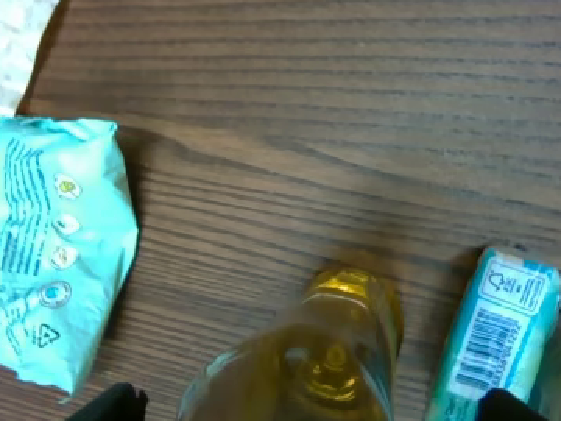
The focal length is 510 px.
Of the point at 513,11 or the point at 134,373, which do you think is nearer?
the point at 513,11

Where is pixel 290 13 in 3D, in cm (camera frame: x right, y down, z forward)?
(0.5, -8.4, 21.8)

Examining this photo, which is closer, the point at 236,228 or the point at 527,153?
the point at 527,153

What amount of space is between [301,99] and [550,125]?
10.1 centimetres

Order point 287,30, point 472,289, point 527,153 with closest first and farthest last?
point 472,289
point 527,153
point 287,30

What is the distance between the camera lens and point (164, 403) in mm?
231

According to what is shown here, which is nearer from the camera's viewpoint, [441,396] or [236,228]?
[441,396]

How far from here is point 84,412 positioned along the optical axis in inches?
3.11

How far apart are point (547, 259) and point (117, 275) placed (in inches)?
7.11

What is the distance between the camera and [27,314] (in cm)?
20.9

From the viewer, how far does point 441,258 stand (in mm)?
202

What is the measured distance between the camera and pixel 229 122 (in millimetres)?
224

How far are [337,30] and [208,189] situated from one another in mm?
88

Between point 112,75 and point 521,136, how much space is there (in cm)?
17.9

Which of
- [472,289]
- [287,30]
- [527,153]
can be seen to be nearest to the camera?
[472,289]

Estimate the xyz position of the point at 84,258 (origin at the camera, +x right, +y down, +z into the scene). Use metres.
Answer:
(-0.083, 0.021, 0.223)

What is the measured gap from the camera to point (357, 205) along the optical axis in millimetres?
210

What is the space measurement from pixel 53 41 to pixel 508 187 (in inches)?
8.40

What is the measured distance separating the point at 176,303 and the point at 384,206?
0.101 metres

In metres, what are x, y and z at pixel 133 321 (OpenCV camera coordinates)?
(-0.067, 0.051, 0.235)

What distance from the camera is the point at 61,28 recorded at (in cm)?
24.4

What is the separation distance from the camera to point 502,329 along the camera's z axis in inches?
5.89

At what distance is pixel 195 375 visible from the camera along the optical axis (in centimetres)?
22.8
